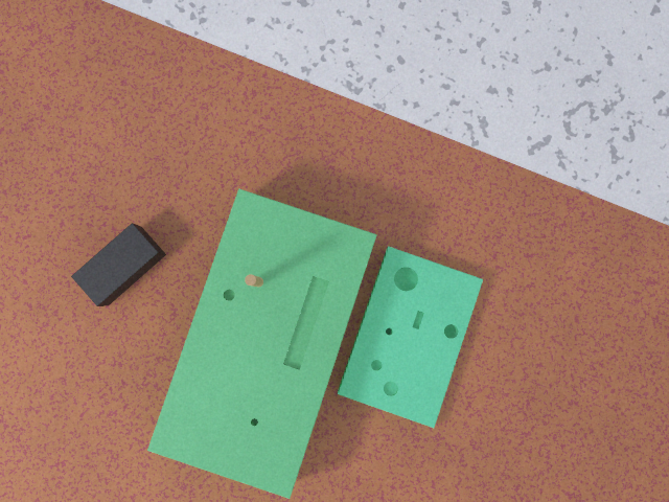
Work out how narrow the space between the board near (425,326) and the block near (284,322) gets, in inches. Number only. 0.4
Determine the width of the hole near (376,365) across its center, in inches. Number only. 0.3
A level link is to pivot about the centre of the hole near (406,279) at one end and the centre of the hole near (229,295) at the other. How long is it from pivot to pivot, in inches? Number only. 4.6
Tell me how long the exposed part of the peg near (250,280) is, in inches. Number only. 1.7
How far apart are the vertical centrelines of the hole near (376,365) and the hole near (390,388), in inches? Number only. 0.7
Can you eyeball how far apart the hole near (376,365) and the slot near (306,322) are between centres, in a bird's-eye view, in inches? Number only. 2.2
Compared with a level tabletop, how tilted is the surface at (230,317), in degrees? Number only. 0
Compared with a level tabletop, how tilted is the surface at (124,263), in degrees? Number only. 0
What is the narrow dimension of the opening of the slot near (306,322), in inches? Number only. 0.4
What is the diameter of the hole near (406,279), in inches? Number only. 0.6
